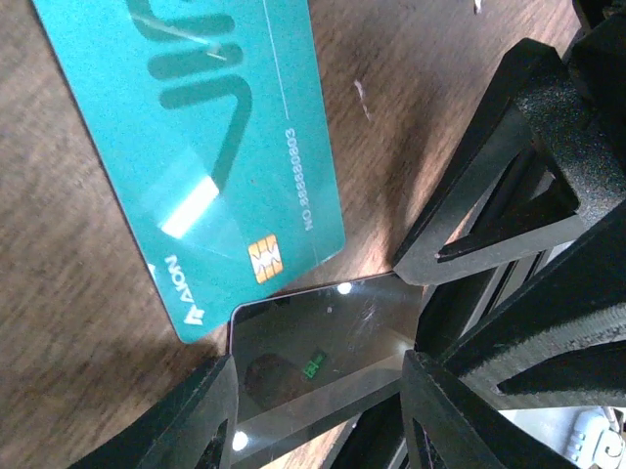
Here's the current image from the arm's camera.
(1) What's the depth of the glossy black card at (x=314, y=341) in this frame? Roughly is fine.
Solution: The depth is 12 cm.
(2) Please report the distance between the lens and the teal card at (x=205, y=138). Roughly is fine.
Solution: Estimated at 8 cm.
(3) Estimate how far from the lens pixel (x=178, y=134) is. Roughly is fine.
Solution: The depth is 8 cm.
